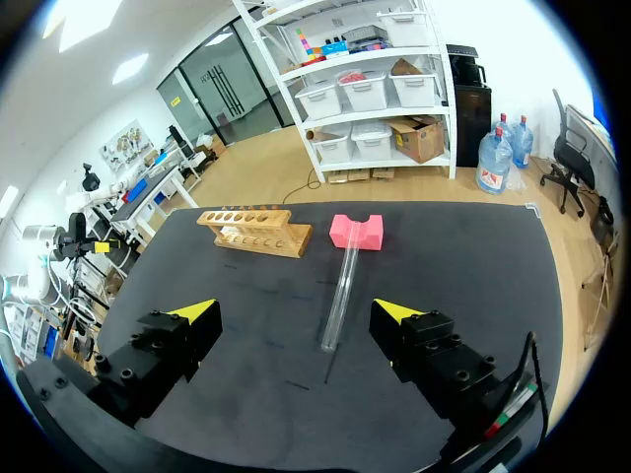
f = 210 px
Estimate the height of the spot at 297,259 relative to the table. 0.0cm.
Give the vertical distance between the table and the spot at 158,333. 23.6cm.
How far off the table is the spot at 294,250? 1.5cm.
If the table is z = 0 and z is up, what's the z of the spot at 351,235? 2.5cm.
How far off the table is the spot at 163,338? 23.4cm.
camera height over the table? 28.0cm.
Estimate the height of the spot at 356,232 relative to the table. 2.4cm.
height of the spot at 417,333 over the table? 20.0cm.
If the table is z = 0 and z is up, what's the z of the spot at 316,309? 0.0cm.
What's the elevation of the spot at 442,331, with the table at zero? 19.4cm.
